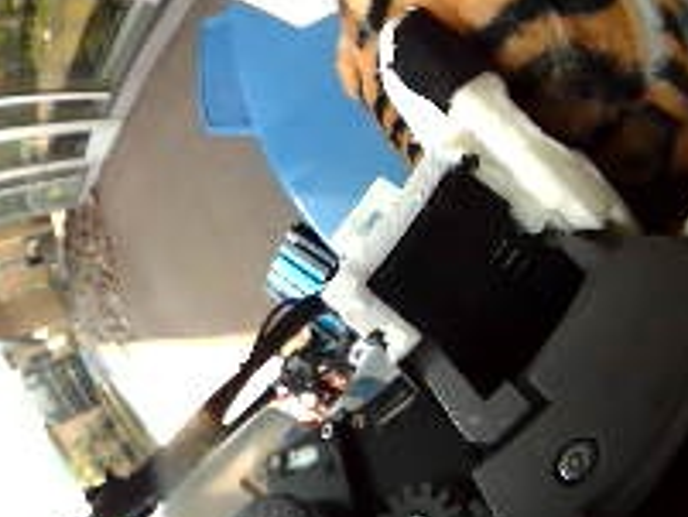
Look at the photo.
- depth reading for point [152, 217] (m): 2.02
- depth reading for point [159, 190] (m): 1.82
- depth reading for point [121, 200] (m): 2.27
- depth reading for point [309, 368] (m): 0.70
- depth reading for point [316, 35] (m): 0.29
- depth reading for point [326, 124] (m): 0.35
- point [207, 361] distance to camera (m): 2.38
